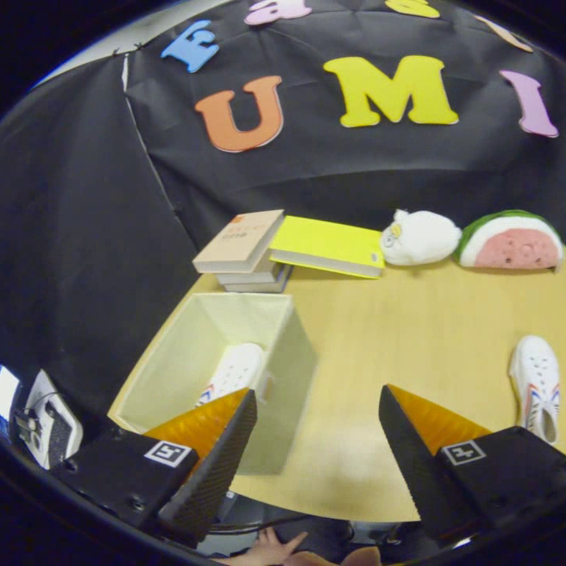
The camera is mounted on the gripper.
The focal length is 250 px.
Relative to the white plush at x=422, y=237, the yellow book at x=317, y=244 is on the left in the image.
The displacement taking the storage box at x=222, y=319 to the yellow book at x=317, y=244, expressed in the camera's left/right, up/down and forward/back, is 6.4 inches to the right, 6.9 inches up and 6.0 inches forward.
